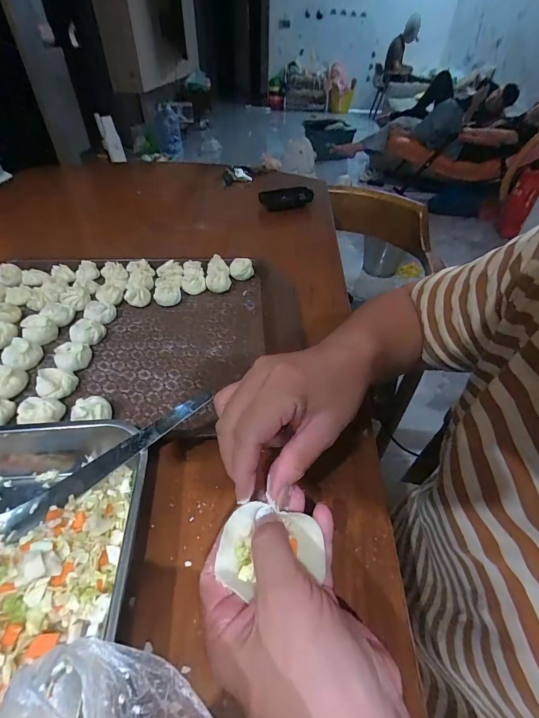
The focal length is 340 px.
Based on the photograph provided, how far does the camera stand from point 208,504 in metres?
0.255

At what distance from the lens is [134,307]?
0.418 m

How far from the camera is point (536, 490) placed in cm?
19.4

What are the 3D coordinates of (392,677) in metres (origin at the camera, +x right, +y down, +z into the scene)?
(0.055, 0.142, 0.151)

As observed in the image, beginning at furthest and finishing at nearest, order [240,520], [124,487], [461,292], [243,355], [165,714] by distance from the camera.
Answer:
[243,355], [461,292], [124,487], [240,520], [165,714]

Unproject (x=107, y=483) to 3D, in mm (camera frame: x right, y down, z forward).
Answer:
(-121, 93, 251)

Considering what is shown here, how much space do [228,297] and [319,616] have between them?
36.5 cm

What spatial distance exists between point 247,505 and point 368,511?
0.105 meters

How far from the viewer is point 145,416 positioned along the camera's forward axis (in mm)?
308

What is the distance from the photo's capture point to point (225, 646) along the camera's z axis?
0.517 feet

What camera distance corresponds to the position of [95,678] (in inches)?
4.57

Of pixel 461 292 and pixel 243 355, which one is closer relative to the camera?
pixel 461 292

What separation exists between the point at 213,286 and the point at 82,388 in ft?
0.657

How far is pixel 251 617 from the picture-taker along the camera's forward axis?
0.537 feet

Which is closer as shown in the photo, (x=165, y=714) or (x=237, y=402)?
(x=165, y=714)

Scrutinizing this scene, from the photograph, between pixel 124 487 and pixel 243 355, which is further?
pixel 243 355

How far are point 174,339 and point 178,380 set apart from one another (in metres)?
0.063

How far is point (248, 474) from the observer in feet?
0.658

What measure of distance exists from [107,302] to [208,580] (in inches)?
13.01

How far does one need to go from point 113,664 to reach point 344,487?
18.6 cm

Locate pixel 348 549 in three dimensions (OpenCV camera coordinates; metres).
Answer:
(0.055, 0.134, 0.237)

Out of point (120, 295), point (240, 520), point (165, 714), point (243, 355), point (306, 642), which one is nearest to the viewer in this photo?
point (165, 714)

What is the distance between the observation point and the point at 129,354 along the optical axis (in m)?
0.361
